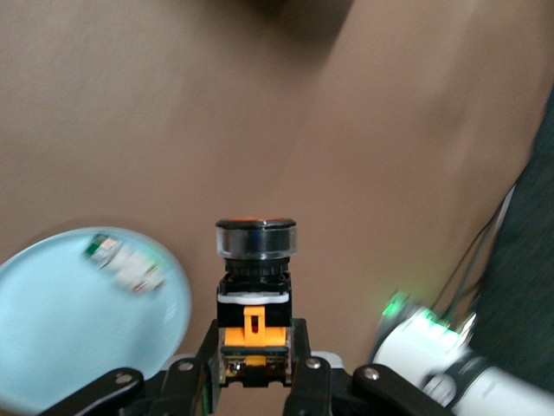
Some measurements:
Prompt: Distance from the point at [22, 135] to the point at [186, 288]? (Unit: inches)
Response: 8.6in

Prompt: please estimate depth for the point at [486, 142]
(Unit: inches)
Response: 26.1in

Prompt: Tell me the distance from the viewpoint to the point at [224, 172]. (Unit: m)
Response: 0.396m

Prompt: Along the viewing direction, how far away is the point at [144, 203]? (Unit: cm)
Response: 35.5cm

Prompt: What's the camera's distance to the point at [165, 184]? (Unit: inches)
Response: 14.3in

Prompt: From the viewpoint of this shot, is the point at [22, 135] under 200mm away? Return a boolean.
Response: false

